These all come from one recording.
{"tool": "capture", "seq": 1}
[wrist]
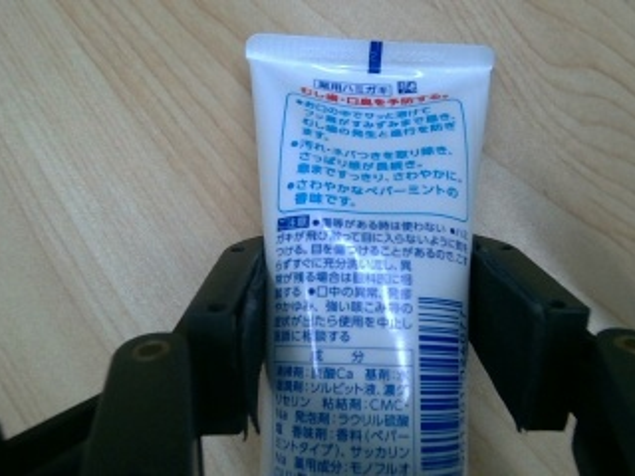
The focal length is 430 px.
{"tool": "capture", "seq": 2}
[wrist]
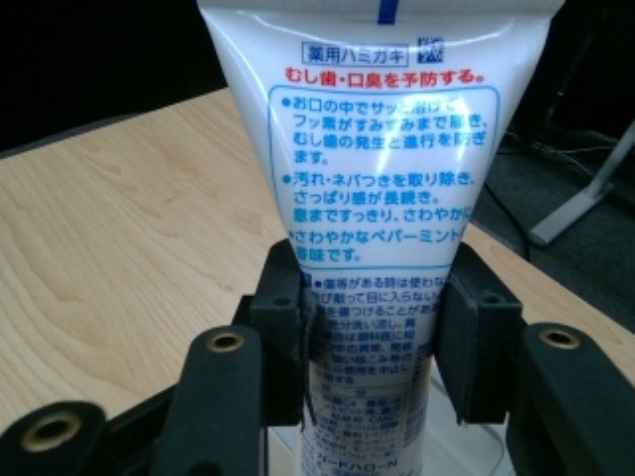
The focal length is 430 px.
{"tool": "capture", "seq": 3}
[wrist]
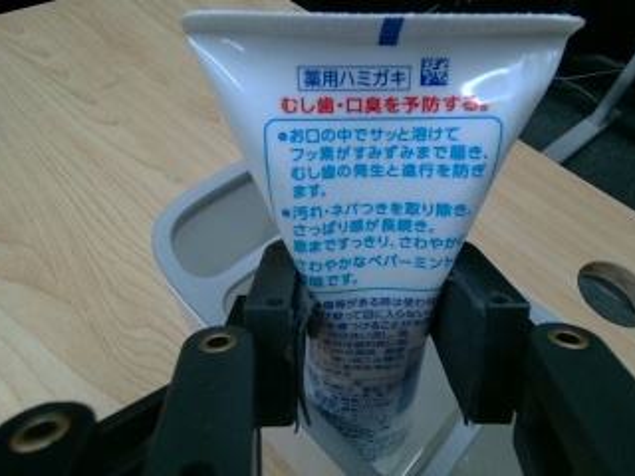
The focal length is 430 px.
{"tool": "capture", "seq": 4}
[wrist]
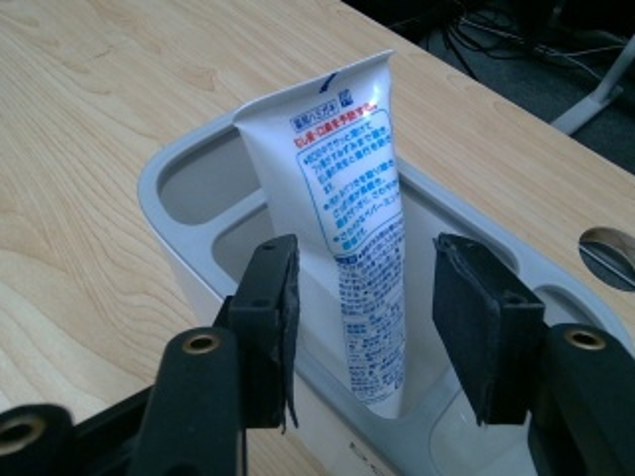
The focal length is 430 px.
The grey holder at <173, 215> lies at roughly 0.135 m from the camera.
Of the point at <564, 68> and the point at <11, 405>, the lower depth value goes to the point at <11, 405>.
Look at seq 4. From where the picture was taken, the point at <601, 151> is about 1.319 m away.
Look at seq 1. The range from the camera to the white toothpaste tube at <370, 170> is 0.082 m.
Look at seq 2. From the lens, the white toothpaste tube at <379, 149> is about 0.073 m away.
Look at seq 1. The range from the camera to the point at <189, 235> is 0.113 m.
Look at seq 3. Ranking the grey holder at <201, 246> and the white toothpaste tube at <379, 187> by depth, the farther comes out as the grey holder.
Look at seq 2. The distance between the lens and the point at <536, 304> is 0.388 m.
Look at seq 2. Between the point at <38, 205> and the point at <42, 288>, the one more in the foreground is the point at <42, 288>.
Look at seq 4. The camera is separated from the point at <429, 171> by 0.308 m.
